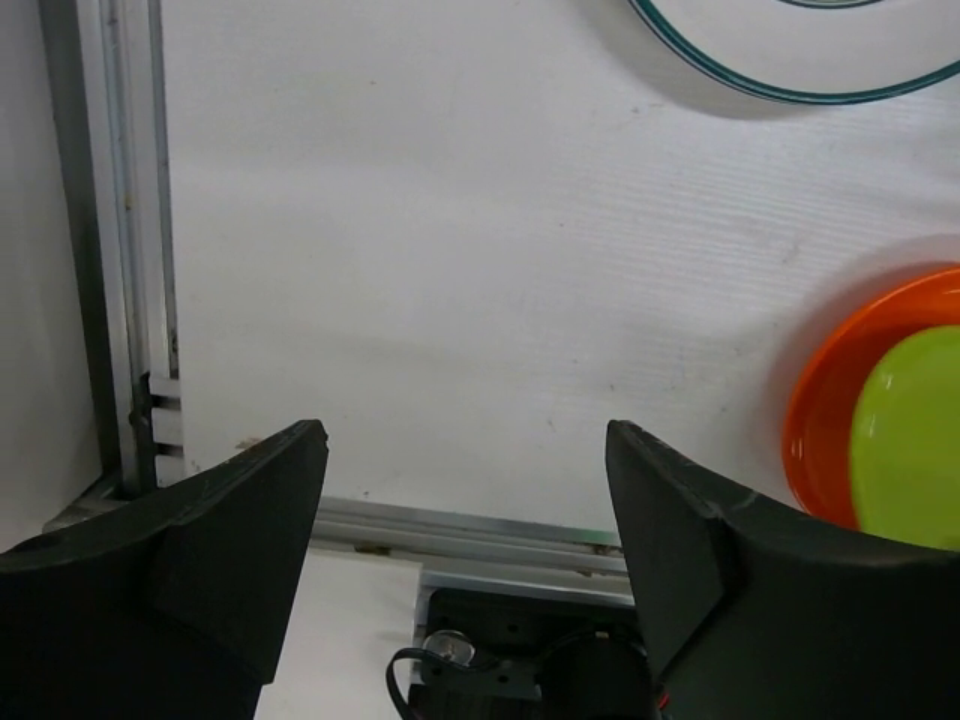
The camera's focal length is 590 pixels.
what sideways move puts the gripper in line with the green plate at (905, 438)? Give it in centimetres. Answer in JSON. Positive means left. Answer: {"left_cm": -21.1}
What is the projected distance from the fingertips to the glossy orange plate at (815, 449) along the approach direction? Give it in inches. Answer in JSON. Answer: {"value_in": 2.7}
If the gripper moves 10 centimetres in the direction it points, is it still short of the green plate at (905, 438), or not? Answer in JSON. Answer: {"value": false}
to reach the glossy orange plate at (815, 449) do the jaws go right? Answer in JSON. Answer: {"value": true}
